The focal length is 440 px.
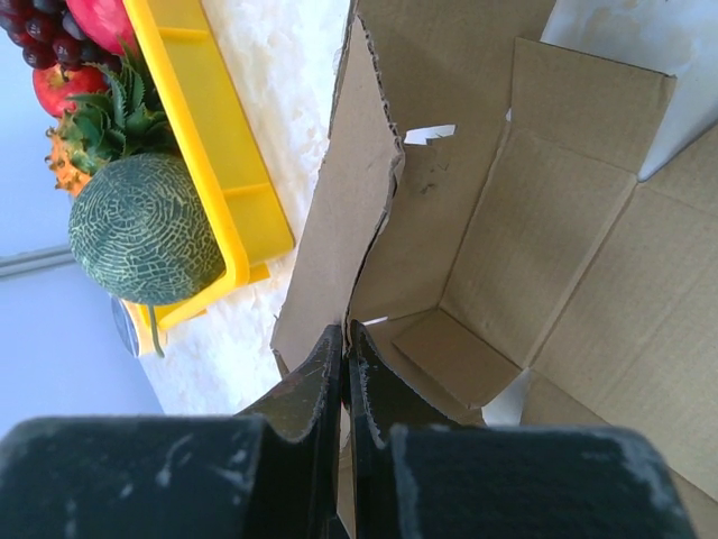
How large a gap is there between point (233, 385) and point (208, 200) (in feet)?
0.907

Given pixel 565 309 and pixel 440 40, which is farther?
pixel 565 309

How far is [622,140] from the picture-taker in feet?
0.528

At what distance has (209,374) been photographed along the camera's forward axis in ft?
1.776

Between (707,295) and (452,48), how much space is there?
12.8 cm

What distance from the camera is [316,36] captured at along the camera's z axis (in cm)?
26.3

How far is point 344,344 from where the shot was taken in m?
0.125

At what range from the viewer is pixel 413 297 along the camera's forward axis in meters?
0.220

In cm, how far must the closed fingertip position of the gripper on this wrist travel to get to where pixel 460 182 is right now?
8.7

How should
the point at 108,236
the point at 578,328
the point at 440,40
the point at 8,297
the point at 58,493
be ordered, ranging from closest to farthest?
the point at 58,493 < the point at 440,40 < the point at 578,328 < the point at 108,236 < the point at 8,297

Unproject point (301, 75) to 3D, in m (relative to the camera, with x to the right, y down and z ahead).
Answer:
(-0.037, -0.127, 0.282)

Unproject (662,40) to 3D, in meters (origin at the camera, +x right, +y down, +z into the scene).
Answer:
(0.104, -0.079, 0.149)

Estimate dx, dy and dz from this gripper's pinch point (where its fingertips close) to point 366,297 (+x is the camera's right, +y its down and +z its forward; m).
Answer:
(0.007, -0.009, 0.049)

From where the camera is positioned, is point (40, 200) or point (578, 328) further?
point (40, 200)

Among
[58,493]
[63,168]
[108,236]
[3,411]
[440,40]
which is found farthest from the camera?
[3,411]

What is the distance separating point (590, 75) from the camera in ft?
0.524

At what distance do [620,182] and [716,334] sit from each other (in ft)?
0.214

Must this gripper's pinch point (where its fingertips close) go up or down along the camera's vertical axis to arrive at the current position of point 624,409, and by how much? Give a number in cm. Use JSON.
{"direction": "down", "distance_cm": 3.9}

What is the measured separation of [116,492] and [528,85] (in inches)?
7.40

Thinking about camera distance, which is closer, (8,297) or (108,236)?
(108,236)

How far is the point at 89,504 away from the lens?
0.098 ft

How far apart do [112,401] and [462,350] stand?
0.738 metres

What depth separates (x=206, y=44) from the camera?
32.8 centimetres

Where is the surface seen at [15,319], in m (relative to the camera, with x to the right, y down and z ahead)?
(-0.593, 0.080, 0.749)

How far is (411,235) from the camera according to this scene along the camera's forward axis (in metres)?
0.191

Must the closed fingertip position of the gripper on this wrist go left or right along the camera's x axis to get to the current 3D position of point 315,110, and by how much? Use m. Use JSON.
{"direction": "left", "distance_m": 0.024}
